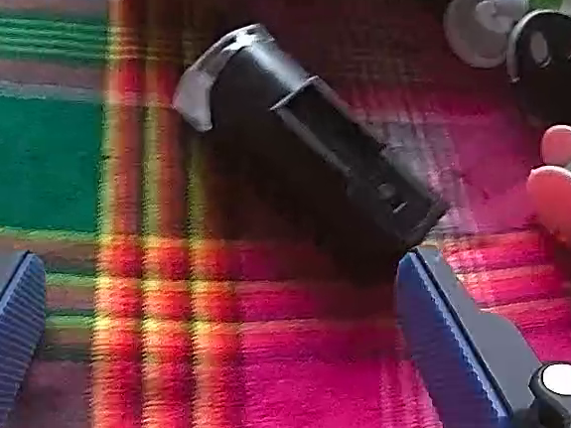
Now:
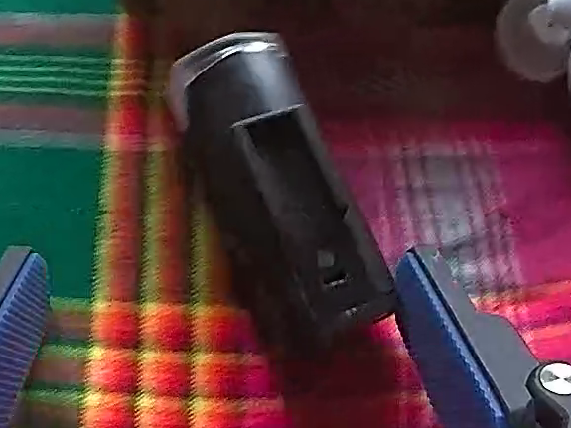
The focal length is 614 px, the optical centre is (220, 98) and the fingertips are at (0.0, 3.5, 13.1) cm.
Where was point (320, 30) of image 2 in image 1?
[293, 9]
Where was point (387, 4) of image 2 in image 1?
out of view
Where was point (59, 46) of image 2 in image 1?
[59, 13]
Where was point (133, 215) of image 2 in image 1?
[134, 161]
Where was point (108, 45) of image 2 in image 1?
[106, 15]
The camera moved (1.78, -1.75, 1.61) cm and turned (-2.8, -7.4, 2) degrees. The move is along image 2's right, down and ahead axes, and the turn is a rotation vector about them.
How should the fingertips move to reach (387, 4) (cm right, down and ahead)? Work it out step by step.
In image 1: out of view, so can't triangulate
Depth by eye ≈ 15.3 cm
Right of the camera ≈ 4.3 cm
Down from the camera ≈ -2.4 cm
Offset = (right, down, depth) − fingertips = (4.3, -2.4, 15.3) − (0.0, 3.5, 13.1) = (4.3, -5.9, 2.2) cm
Between the fingers? no
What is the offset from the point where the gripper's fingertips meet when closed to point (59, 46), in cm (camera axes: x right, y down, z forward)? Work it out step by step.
In image 1: (59, 13)
Lens distortion: small
With the camera's turn undone = (59, 13) rotated by (2.8, 7.4, -2) degrees = (137, -11)
Disparity in x = 137 − 59 = 78 px
Pixels from centre = 137 − 220 = -83 px
Depth = (focal length × move right − pixels from centre × move ahead) / disparity = (614 × 1.78 − (-83) × 1.61) / 78 = (1092.92 − (-133.63)) / 78 = 1226.55 / 78 = 15.7 cm
Right of the camera = (x − centre x) × depth / focal length = (59 − 220) × 15.7 / 614 = -4.1 cm
Down from the camera = (y − centre y) × depth / focal length = (46 − 98) × 15.7 / 614 = -1.3 cm
Offset = (right, down, depth) − fingertips = (-4.1, -1.3, 15.7) − (0.0, 3.5, 13.1) = (-4.1, -4.8, 2.6) cm
Between the fingers? no
